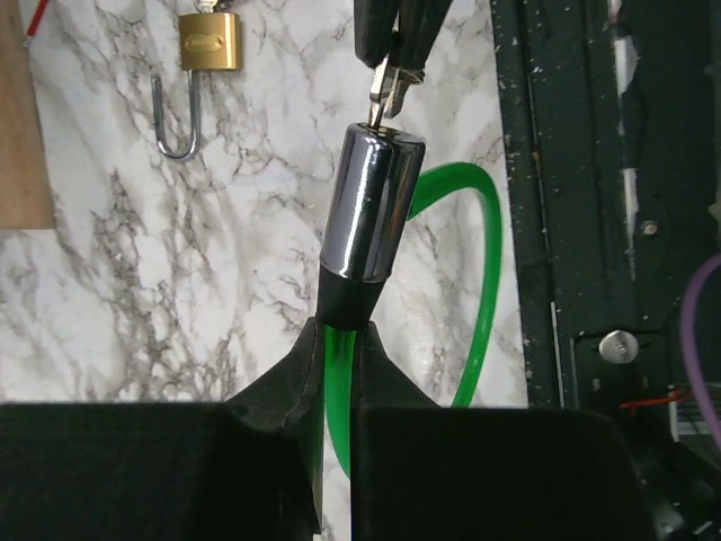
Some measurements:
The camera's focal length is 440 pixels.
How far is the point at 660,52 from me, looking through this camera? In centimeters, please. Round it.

about 32 centimeters

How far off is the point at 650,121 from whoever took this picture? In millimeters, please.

about 333 millimeters

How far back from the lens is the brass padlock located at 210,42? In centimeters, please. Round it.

about 38 centimeters

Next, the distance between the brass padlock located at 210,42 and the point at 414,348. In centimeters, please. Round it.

about 33 centimeters

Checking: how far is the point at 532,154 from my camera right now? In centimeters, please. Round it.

about 36 centimeters

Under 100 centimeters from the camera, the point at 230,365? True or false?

true

